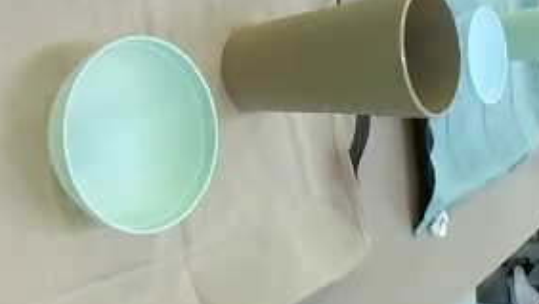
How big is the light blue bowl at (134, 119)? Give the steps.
Physical size ≈ 12.4 cm
Edges: (133, 37), (133, 232)
Size in the image = 232 − 37 = 195 px
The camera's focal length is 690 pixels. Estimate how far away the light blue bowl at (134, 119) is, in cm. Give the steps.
Depth = focal length × physical size / size in the image = 690 × 12.4 / 195 = 43.9 cm
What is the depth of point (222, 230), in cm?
56.8
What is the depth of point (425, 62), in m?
0.491
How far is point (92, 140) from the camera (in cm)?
41.5
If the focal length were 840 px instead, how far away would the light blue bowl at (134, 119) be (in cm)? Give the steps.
Depth = focal length × physical size / size in the image = 840 × 12.4 / 195 = 53.4 cm
